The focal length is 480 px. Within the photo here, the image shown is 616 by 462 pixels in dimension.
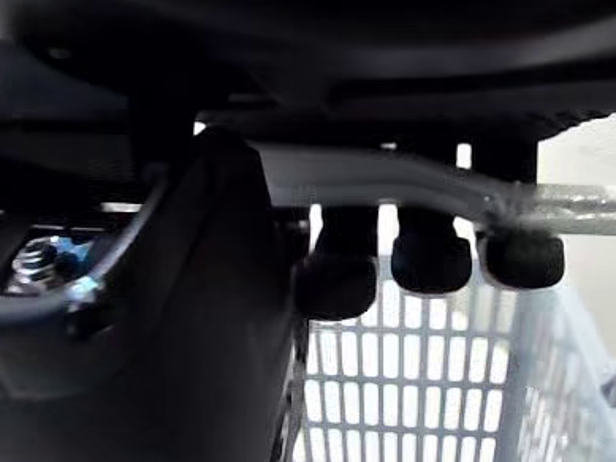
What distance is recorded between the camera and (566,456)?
23.5cm

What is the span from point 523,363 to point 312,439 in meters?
0.149

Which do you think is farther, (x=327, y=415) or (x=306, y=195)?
(x=327, y=415)

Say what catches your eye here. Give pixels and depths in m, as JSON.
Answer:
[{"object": "basket handle", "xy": [612, 220], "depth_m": 0.098}]

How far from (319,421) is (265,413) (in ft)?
0.869

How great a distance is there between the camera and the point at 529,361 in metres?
0.279

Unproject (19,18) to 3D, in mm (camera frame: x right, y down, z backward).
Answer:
(-33, -25, -57)

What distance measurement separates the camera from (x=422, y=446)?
32.0 centimetres

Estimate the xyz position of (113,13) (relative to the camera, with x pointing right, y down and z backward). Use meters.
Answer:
(-0.022, -0.024, -0.053)

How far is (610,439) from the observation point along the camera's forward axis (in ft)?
0.590

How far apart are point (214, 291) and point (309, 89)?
32mm

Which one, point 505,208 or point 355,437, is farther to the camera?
point 355,437

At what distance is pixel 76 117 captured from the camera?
2.48 inches

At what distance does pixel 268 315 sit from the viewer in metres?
0.087

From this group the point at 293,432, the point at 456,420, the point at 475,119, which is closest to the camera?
the point at 475,119

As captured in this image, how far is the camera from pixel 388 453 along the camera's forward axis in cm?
32.7

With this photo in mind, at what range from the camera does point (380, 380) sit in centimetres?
34.4
